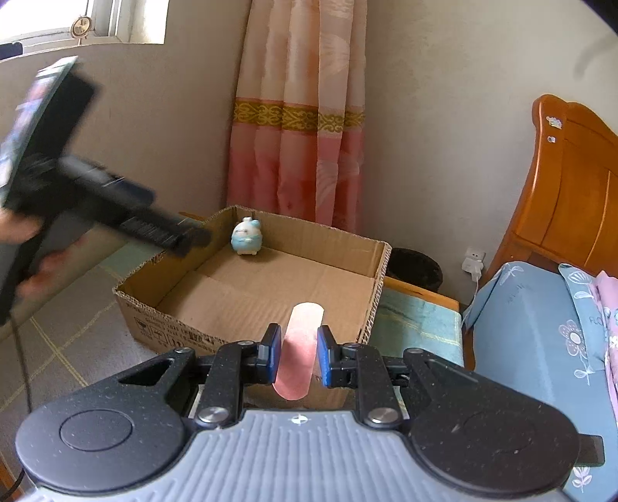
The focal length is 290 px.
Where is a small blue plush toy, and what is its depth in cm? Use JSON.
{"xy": [247, 234], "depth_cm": 42.4}
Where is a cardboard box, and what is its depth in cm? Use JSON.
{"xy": [213, 297], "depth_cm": 35.3}
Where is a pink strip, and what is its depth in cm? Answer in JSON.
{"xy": [299, 347], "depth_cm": 14.1}
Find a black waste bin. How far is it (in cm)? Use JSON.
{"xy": [408, 265], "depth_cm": 111.3}
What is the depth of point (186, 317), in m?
0.320
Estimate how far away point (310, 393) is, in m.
0.219
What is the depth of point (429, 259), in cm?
108.1
